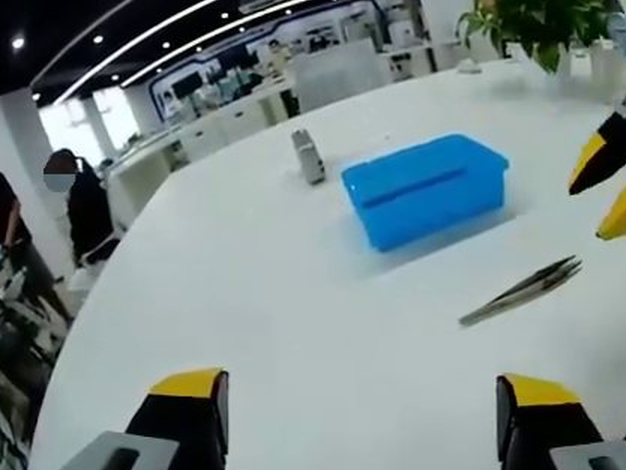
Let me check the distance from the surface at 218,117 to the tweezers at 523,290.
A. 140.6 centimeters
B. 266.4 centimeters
B
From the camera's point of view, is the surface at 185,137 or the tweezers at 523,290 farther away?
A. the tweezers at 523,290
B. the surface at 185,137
B
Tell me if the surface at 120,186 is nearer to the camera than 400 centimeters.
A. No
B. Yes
B
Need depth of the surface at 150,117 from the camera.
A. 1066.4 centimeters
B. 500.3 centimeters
B
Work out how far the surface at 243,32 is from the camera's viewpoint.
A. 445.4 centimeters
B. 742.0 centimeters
A
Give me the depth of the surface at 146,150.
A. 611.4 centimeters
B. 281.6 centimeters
B
